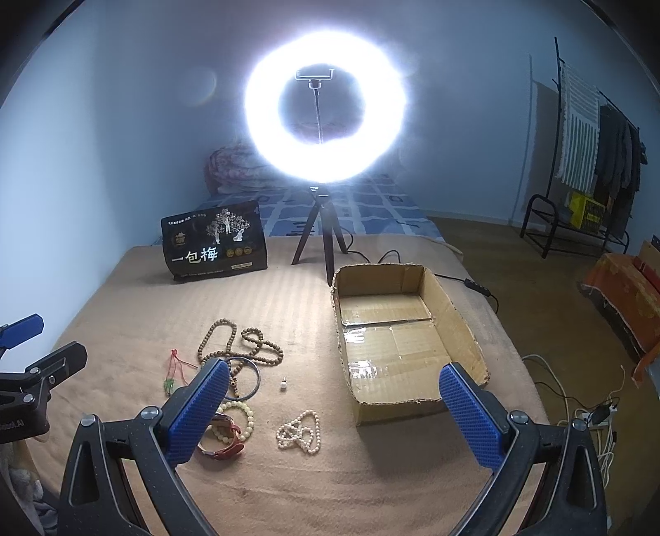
Please determine how far apart the open cardboard box at (396, 338) and the tripod at (321, 205) are. In cm, please. Format: JSON
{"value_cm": 28.5}
depth from camera for the spot at (429, 205)
In cm, please. Format: JSON
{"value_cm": 174.7}
Tell me the distance between the brown leather watch at (222, 443) and the black snack bag at (214, 245). In cm, please. Format: JSON
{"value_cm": 40.2}
Of the brown leather watch at (222, 443) and the black snack bag at (214, 245), which is a longer way from the camera? Format: JSON
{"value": "black snack bag"}
Depth-wise, how much farther is the spot at (330, 214) than the spot at (463, 397) in cm? Format: JSON
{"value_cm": 40.6}
What is the distance between the camera and the tripod at (321, 205) in cm? Format: JSON
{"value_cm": 47.8}
